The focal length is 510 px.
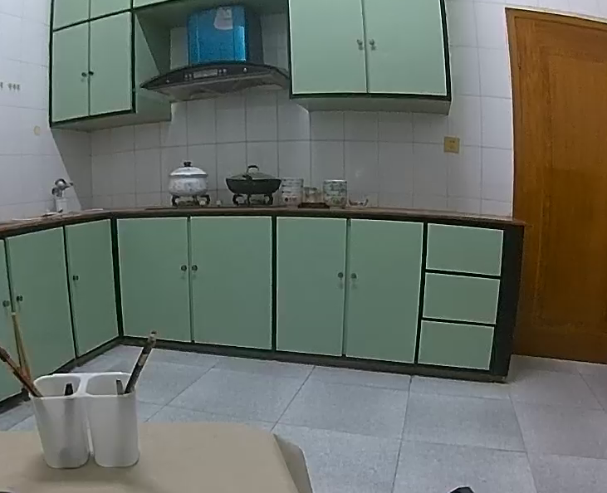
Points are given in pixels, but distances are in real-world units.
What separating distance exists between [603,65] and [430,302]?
6.062 ft

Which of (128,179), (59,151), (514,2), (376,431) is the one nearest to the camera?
(376,431)

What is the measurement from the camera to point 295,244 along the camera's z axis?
252.0cm

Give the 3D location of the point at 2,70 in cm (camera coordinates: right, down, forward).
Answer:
(-166.9, -111.6, 246.9)

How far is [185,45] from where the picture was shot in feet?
10.122

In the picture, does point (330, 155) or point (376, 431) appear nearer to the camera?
point (376, 431)

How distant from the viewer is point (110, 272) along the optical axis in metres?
2.727

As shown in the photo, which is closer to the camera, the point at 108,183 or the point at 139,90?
the point at 139,90

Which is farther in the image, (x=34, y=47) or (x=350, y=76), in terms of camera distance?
(x=34, y=47)

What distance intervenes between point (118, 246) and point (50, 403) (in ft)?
7.494

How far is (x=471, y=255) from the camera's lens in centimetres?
232.6

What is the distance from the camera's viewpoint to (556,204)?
8.879 feet

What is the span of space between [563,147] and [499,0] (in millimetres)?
931

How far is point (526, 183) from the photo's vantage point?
2.735 meters

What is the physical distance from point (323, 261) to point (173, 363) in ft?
3.057

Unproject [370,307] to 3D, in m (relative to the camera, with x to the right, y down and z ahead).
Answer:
(0.330, 0.291, 2.470)

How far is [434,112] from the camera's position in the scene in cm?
275.2

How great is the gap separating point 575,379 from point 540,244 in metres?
0.782

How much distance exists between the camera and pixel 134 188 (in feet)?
10.724

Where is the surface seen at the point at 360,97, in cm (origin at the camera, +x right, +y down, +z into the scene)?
(30.0, -76.0, 250.7)

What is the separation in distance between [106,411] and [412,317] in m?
1.974

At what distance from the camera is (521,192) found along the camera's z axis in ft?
9.016

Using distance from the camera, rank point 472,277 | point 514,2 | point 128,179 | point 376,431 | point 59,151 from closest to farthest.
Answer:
point 376,431
point 472,277
point 514,2
point 59,151
point 128,179
